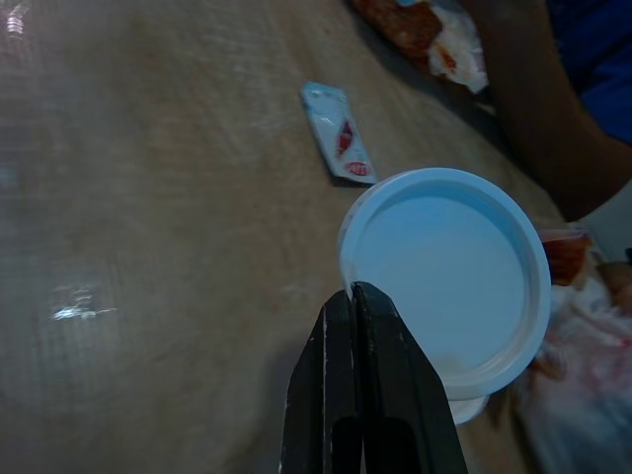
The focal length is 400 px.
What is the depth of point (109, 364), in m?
0.137
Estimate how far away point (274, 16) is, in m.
0.291
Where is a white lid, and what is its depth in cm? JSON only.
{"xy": [435, 236], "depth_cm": 12.9}
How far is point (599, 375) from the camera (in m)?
0.186
